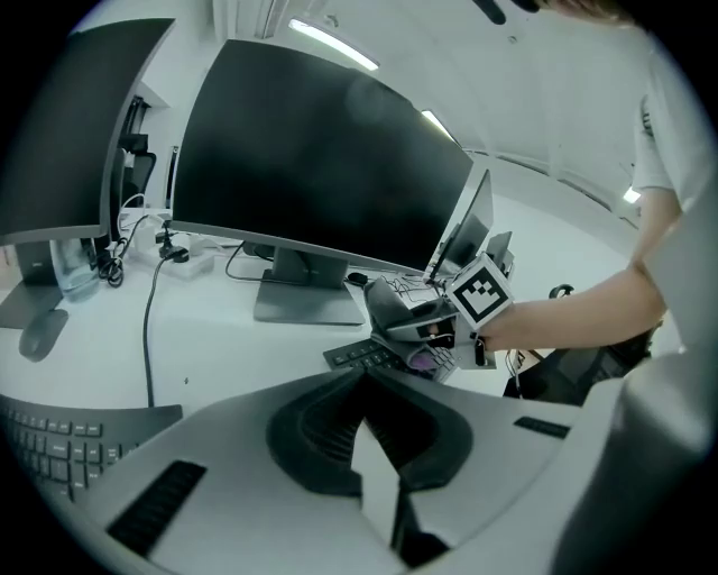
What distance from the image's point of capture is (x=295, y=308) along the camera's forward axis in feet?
1.000

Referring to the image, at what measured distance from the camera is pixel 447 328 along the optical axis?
8.79 inches

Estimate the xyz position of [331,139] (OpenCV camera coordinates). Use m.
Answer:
(-0.046, -0.225, 0.209)

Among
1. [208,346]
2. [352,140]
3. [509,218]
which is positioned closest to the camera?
[208,346]

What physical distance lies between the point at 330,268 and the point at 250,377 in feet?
0.912

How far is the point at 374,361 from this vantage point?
238mm

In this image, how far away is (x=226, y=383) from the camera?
0.483 ft

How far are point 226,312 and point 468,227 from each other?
0.654 metres

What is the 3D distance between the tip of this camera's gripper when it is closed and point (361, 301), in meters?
0.325

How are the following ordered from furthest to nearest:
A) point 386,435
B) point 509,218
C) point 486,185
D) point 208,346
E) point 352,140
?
1. point 509,218
2. point 486,185
3. point 352,140
4. point 208,346
5. point 386,435

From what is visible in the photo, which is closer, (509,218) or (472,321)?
(472,321)

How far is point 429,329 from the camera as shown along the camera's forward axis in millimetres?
233

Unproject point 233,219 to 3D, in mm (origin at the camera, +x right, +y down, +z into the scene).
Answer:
(-198, -105, 217)

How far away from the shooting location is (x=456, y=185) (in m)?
0.326

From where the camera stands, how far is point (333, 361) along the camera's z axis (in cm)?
21.4

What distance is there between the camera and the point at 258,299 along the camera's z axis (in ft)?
0.935

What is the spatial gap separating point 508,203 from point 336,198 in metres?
4.316

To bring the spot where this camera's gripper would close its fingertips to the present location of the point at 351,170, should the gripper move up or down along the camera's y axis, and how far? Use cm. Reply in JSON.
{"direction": "up", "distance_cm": 24.5}

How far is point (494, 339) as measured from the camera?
0.200 metres

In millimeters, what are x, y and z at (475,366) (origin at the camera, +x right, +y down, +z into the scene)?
(174, 123, 217)

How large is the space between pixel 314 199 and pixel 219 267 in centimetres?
27.8

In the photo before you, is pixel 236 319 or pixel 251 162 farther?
pixel 236 319

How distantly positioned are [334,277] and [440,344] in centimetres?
27.3

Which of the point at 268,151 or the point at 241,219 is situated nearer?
the point at 268,151

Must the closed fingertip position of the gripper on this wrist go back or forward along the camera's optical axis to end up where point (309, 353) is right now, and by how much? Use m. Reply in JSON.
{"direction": "forward", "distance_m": 0.126}

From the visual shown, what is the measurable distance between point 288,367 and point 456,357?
0.240m

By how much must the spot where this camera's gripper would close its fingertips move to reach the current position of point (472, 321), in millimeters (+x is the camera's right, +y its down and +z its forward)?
(131, -10, 77)
